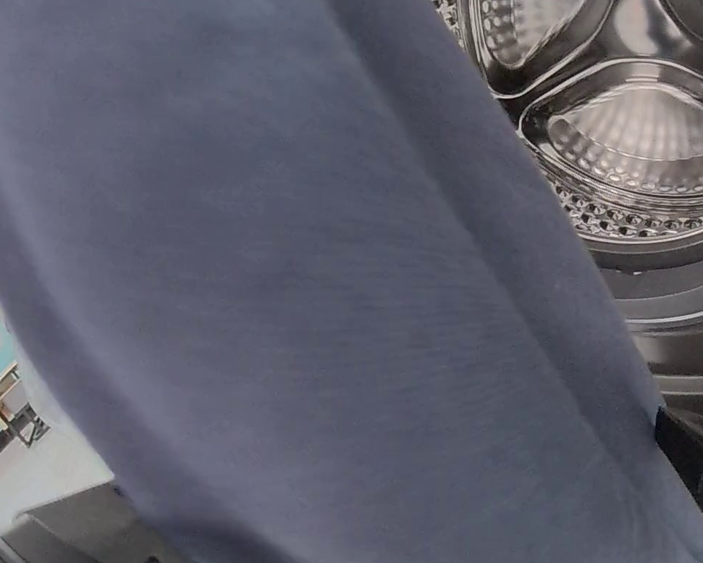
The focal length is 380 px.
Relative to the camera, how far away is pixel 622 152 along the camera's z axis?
0.37m

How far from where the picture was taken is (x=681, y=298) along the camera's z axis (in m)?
0.16

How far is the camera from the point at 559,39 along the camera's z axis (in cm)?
34.9

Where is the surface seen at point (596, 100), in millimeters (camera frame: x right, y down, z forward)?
(297, -226, 365)

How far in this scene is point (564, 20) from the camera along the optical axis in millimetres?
326

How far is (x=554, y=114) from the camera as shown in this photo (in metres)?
0.43

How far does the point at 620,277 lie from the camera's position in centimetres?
23.1

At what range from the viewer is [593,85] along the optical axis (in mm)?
355

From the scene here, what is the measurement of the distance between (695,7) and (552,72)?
20.2cm

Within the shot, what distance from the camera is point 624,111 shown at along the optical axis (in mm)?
344

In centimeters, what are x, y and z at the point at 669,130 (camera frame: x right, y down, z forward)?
(36.5, -17.3, 31.1)

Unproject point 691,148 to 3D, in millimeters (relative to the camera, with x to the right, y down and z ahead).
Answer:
(388, -148, 298)

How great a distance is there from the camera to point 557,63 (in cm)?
37.3
